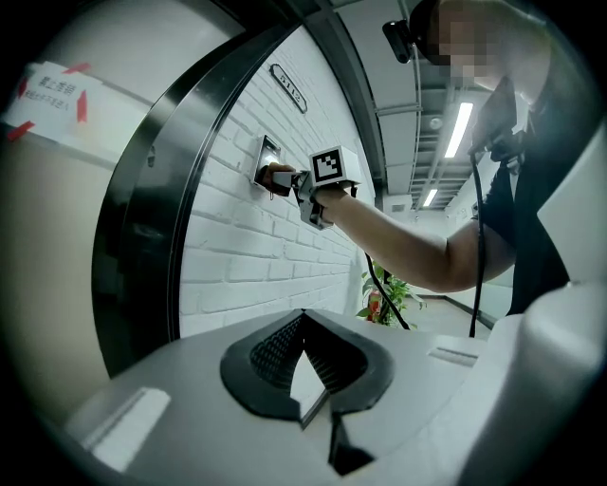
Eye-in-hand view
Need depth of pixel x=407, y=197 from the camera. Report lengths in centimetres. approximately 340.0 cm
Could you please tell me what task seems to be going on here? Operating a wall-mounted panel
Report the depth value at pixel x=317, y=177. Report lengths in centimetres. approximately 24.9 cm
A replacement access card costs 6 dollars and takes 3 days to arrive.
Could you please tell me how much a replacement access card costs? 6 dollars
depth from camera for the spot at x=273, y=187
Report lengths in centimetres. approximately 34.5 cm
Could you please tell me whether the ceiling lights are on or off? The ceiling lights are on.
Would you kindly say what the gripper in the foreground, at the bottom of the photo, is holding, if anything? Nothing, it is empty
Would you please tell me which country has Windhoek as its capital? Windhoek is the capital of Namibia.
